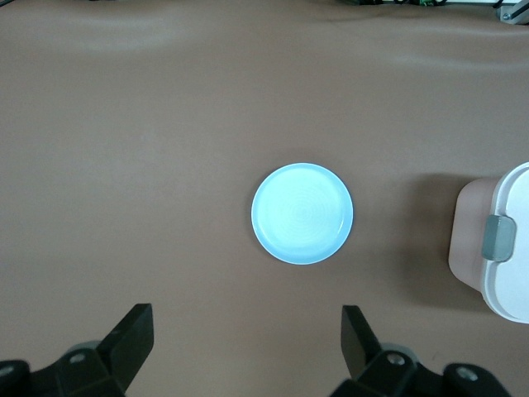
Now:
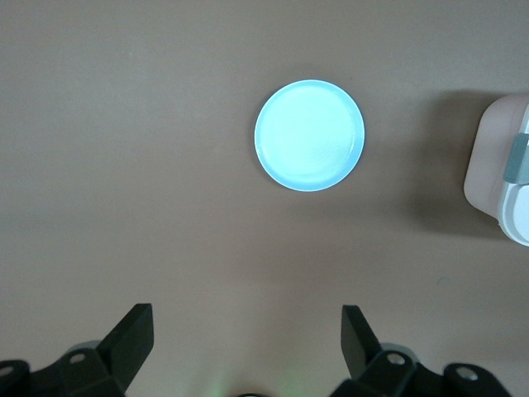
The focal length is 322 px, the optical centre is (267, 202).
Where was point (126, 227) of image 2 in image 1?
[122, 297]
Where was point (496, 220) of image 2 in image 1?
[480, 294]
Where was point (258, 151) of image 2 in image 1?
[254, 226]
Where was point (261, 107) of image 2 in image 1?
[258, 185]
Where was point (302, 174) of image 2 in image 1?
[296, 248]
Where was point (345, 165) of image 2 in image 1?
[336, 239]
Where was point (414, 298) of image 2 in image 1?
hidden
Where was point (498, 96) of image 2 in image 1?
[471, 179]
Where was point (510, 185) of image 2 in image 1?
[488, 262]
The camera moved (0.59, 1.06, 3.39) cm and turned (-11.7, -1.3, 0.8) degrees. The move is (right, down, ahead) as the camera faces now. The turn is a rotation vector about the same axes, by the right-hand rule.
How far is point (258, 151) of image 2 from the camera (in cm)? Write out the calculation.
Match in image 1: (254, 226)
Lens distortion: small
Without the rotation = (254, 226) rotated by (11.7, 1.3, -0.8) degrees = (261, 160)
Shift in y = 160 - 151 = 9 px, too small to triangulate
Depth by eye ~ 55.1 cm
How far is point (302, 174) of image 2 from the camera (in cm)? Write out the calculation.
Match in image 1: (296, 248)
Lens distortion: small
Without the rotation = (296, 248) rotated by (11.7, 1.3, -0.8) degrees = (303, 181)
Shift in y = 181 - 174 = 7 px, too small to triangulate
Depth by eye ~ 57.1 cm
